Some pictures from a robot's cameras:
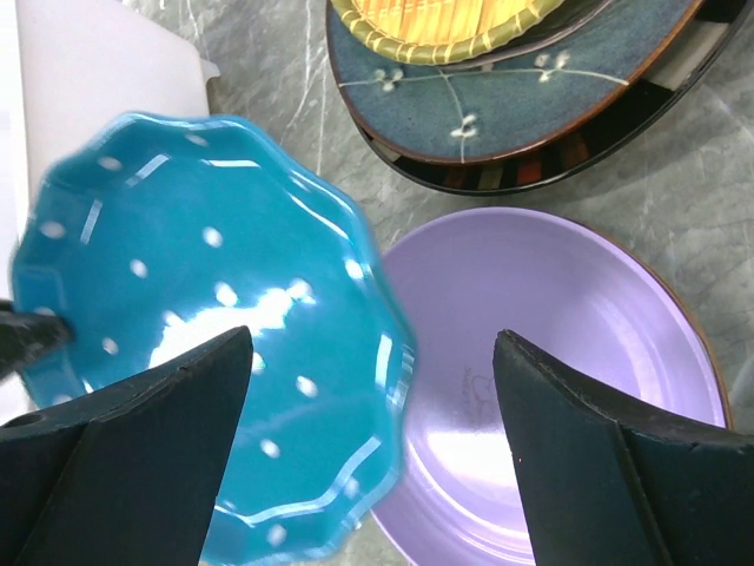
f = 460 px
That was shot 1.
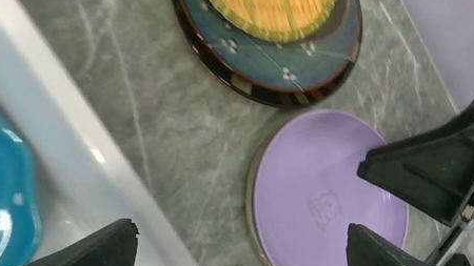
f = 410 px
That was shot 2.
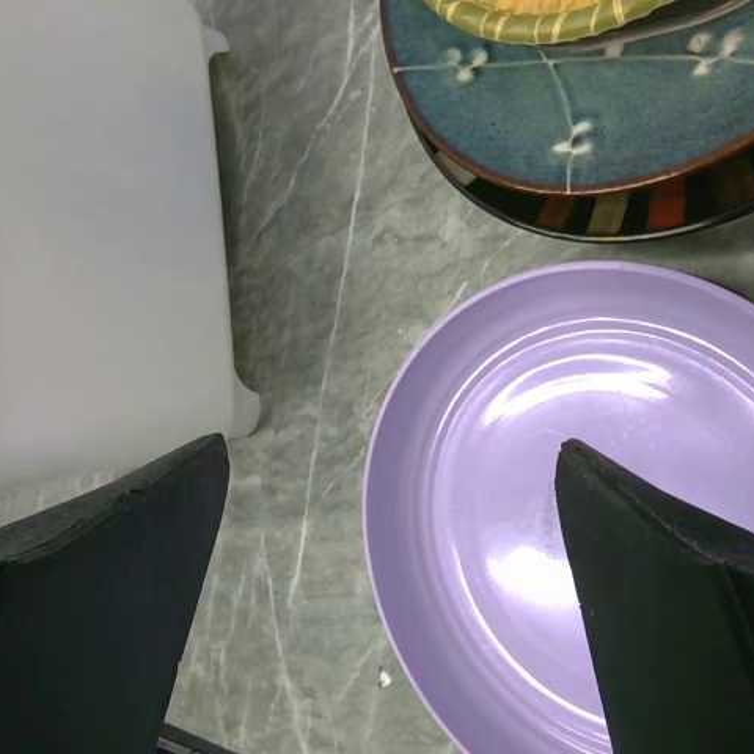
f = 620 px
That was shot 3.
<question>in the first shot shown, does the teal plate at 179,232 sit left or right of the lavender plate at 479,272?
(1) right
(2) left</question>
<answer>2</answer>
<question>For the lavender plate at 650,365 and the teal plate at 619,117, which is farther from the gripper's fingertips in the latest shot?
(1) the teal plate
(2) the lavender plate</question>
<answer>1</answer>
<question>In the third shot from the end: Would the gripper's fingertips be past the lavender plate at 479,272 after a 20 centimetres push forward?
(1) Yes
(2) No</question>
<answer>1</answer>
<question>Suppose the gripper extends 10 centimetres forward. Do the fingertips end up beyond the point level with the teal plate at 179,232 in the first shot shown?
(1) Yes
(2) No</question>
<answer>1</answer>
